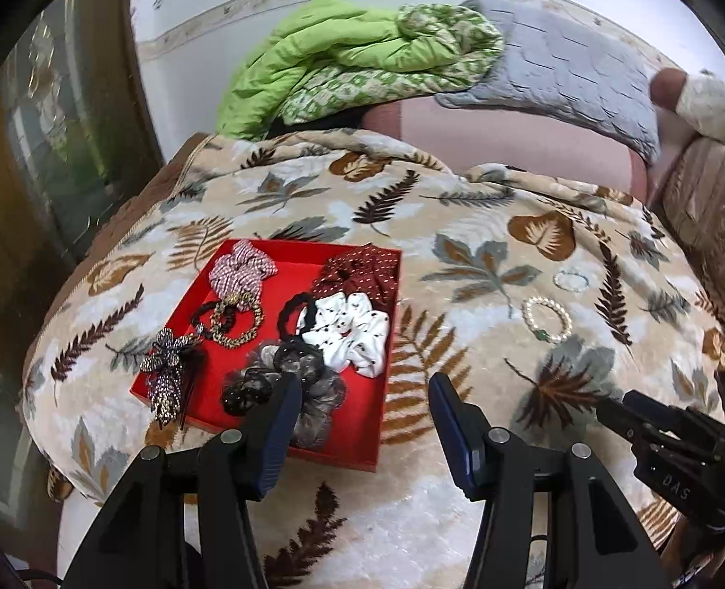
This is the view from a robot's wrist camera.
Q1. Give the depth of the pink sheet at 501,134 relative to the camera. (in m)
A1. 0.523 m

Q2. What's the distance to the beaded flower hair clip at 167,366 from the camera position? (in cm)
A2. 18.8 cm

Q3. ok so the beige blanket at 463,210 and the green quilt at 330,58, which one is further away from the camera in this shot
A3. The green quilt

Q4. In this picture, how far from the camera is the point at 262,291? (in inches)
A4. 13.1 in

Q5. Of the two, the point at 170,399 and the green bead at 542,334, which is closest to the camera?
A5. The point at 170,399

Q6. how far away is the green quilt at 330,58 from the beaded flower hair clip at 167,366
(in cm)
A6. 73.3 cm

